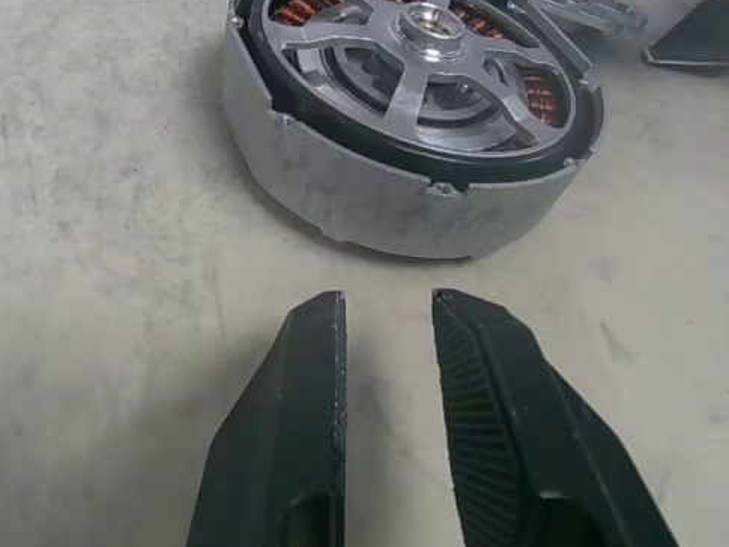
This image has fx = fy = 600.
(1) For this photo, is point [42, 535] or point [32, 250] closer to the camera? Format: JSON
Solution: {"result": "point [42, 535]"}
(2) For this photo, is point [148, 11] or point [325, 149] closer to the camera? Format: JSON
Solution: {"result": "point [325, 149]"}
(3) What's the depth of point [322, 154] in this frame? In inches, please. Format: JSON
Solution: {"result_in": 4.2}
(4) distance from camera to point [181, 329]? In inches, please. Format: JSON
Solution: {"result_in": 4.1}
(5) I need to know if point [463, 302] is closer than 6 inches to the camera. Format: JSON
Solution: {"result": true}
